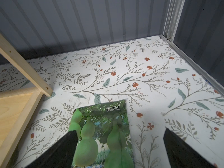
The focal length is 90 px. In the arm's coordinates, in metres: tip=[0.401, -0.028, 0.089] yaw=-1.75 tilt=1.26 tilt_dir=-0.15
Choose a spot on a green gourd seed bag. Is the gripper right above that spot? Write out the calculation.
Green gourd seed bag: pixel (100, 131)
Where the gripper would land: (126, 154)
Gap right in the image ~ -0.048 m
Gap up in the image ~ 0.033 m
Image right, in the arm's axes = (cos(yaw), sin(yaw)) = (cos(-1.75), sin(-1.75)) = (-0.178, -0.984)
Image up, in the arm's axes = (-sin(yaw), cos(yaw)) = (0.984, -0.178)
Move = gap right * image right + gap up * image up = -0.048 * (-0.178, -0.984) + 0.033 * (0.984, -0.178) = (0.041, 0.041) m
New position = tip + move = (0.401, -0.028) + (0.041, 0.041) = (0.442, 0.013) m
Distance to move = sqrt(0.041**2 + 0.041**2) = 0.058 m
Lined up (within 0.02 m)? 0.058 >= 0.02, so no
